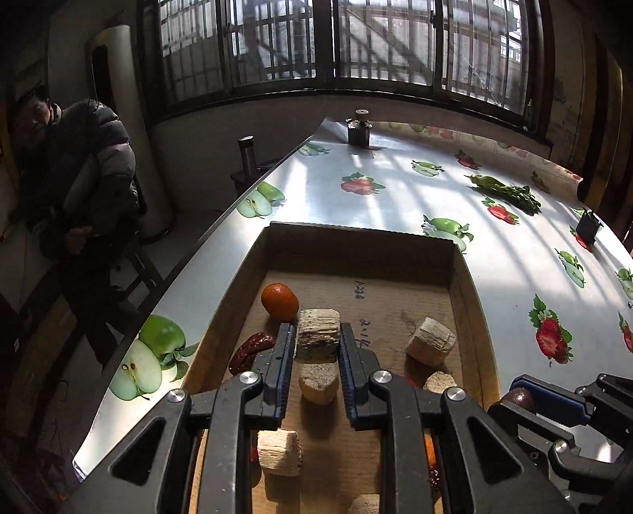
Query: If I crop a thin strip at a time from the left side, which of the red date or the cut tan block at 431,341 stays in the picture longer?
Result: the cut tan block
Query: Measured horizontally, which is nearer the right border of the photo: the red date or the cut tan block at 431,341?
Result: the cut tan block
